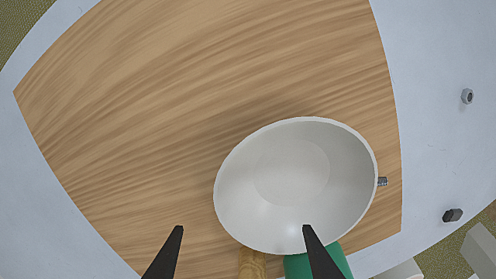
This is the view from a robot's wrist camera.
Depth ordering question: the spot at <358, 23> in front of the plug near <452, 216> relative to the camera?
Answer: yes
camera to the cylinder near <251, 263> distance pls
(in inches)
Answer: 8.5 in
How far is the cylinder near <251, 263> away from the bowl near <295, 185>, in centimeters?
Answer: 9.7 cm
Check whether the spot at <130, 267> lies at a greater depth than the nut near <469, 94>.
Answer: yes
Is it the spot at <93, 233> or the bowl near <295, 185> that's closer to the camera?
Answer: the bowl near <295, 185>
